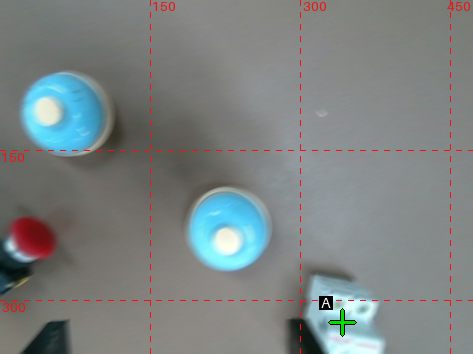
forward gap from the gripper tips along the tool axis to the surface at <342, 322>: 3.2 inches
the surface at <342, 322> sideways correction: 4.2 inches right
